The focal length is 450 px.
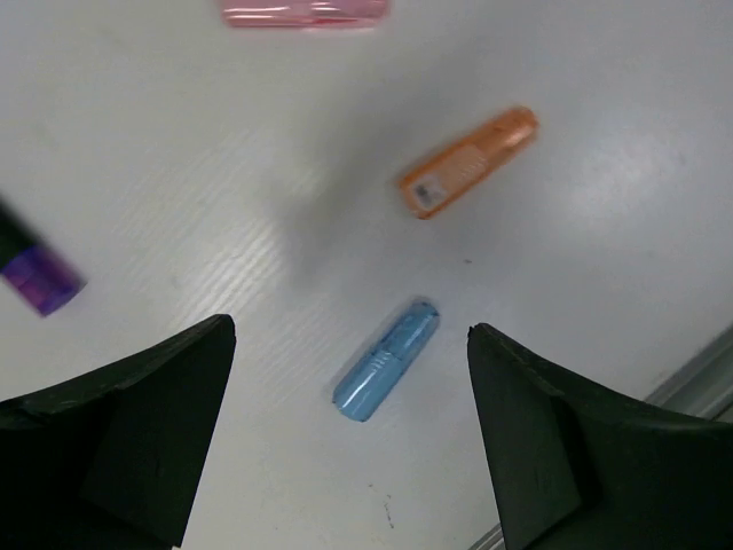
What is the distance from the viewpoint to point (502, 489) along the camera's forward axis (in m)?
0.111

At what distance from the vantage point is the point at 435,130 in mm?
251

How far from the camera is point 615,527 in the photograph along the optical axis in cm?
6.5

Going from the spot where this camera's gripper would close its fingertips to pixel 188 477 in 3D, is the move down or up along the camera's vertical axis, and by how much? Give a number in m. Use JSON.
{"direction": "down", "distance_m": 0.035}

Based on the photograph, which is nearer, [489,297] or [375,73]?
[375,73]

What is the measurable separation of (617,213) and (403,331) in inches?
5.78

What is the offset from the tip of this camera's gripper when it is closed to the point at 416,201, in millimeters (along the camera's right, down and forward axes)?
(33, -59, 98)

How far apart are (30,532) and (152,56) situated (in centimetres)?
23.7

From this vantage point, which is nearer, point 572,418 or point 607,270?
point 572,418

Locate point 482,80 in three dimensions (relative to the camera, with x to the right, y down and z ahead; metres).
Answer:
(0.064, -0.109, 0.247)

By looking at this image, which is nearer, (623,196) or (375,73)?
(375,73)

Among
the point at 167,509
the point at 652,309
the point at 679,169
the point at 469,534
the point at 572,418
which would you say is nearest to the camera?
the point at 572,418

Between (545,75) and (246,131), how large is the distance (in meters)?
0.168

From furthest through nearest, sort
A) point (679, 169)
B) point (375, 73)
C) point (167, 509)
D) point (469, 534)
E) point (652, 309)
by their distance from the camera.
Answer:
1. point (469, 534)
2. point (652, 309)
3. point (679, 169)
4. point (375, 73)
5. point (167, 509)

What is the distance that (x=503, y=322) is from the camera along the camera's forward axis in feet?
0.918

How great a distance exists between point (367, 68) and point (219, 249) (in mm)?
130

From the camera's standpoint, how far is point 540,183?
10.28 inches

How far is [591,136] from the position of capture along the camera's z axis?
0.842 feet

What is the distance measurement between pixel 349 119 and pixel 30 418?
0.215 m

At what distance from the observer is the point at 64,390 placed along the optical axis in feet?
0.282

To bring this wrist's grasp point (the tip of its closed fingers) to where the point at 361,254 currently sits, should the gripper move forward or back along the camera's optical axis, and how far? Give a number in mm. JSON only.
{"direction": "forward", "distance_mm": 116}

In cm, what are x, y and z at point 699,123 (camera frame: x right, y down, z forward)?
(19.3, -9.1, 25.8)

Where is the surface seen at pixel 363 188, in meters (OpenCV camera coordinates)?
(-0.002, -0.052, 0.256)

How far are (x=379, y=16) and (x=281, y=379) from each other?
8.41 inches

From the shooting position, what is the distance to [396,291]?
271 millimetres

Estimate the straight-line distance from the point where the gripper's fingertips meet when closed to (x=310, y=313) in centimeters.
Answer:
12.5

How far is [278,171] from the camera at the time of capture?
25.2cm
